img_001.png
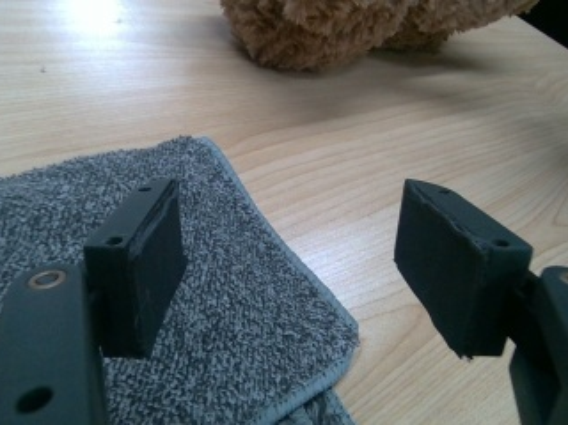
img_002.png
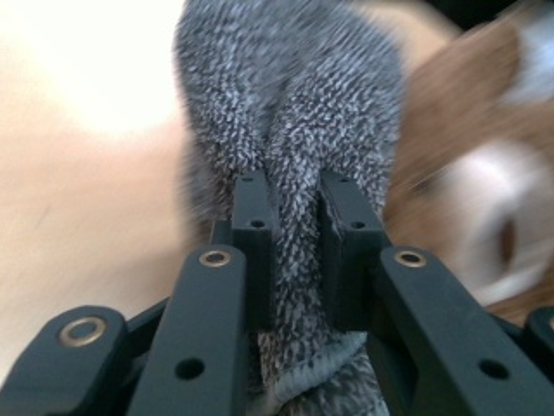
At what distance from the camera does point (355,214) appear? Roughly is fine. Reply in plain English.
The distance from the camera to point (355,214) comes out to 9 cm.
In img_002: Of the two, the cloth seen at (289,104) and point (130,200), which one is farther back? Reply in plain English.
Between the cloth seen at (289,104) and point (130,200), the object deeper in the scene is point (130,200).
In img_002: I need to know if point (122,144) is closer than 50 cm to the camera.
Yep.
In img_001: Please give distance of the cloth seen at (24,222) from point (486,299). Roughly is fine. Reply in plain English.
The estimated distance from point (486,299) to the cloth seen at (24,222) is 15 cm.
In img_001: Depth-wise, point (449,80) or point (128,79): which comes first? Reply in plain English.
Checking point (449,80) against point (128,79), the one with less depth is point (128,79).
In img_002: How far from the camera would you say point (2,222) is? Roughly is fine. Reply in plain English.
Point (2,222) lies at roughly 19 cm from the camera.
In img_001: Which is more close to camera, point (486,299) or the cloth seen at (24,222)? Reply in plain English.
Looking at point (486,299) and the cloth seen at (24,222), what sits nearer the lens is point (486,299).
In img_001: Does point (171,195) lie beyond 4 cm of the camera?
Yep.
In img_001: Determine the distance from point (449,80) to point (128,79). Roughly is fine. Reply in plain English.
The distance separating point (449,80) and point (128,79) is roughly 28 cm.
